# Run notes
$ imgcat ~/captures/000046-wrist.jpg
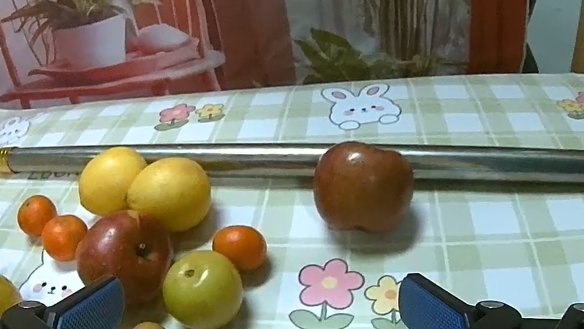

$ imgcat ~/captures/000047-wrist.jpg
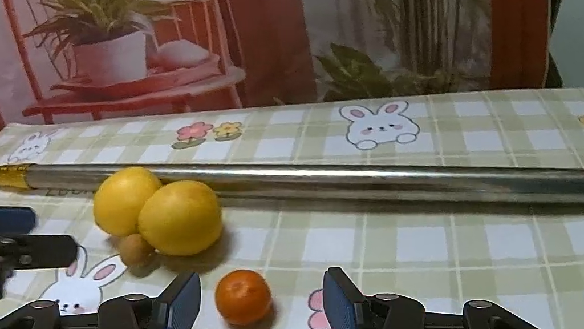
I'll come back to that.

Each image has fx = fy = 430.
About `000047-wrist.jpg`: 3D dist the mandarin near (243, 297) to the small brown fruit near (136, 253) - 10.2cm.
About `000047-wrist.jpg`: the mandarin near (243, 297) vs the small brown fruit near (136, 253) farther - The small brown fruit.
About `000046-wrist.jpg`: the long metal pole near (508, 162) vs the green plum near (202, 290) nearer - The green plum.
